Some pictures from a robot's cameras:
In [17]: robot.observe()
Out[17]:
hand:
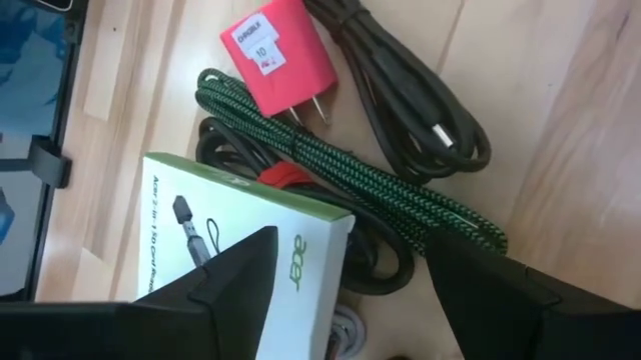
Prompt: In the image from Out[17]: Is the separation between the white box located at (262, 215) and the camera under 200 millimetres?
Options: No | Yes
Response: Yes

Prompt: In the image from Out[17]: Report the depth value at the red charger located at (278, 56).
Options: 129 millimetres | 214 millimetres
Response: 129 millimetres

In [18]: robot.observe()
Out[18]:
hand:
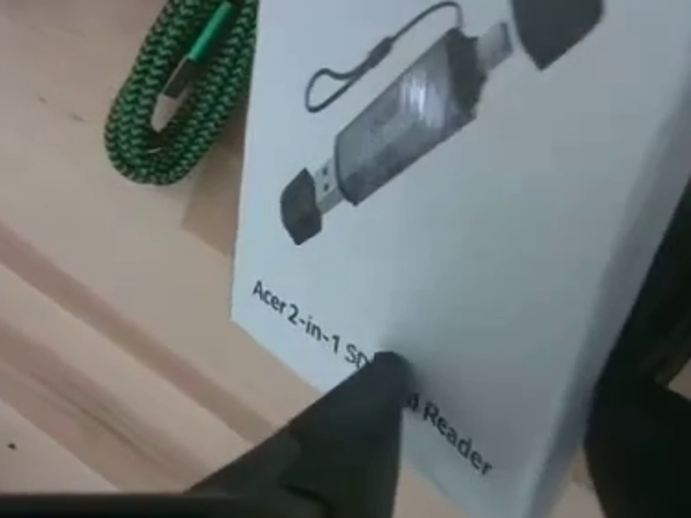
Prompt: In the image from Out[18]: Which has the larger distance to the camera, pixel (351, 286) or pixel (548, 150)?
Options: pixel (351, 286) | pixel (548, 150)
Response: pixel (351, 286)

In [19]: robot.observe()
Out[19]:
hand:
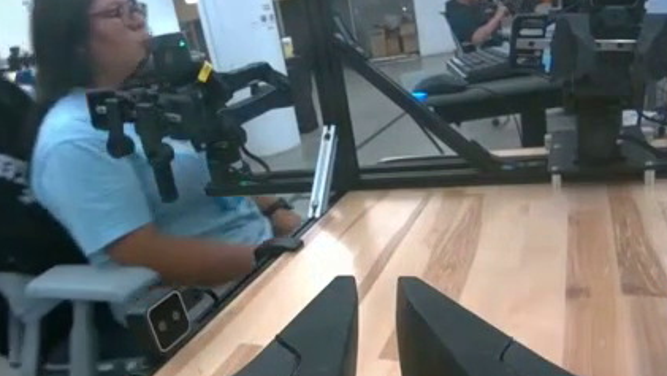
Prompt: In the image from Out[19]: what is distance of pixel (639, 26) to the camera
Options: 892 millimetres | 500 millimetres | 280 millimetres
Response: 500 millimetres

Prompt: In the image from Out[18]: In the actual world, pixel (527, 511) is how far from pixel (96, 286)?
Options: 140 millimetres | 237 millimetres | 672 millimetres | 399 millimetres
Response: 140 millimetres

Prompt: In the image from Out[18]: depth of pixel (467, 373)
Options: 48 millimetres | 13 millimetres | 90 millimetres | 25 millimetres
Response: 90 millimetres

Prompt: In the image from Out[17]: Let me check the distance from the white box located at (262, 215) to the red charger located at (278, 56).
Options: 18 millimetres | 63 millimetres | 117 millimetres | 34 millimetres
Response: 63 millimetres

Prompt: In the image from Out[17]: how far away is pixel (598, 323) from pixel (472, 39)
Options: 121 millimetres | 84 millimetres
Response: 121 millimetres

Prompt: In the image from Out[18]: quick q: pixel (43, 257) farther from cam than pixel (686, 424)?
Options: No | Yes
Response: Yes

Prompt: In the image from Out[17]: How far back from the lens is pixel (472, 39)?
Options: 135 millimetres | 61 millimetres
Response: 135 millimetres

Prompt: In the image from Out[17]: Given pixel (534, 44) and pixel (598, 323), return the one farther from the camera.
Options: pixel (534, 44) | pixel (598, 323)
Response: pixel (534, 44)

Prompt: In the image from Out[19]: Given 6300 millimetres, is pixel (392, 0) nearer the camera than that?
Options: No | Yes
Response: Yes

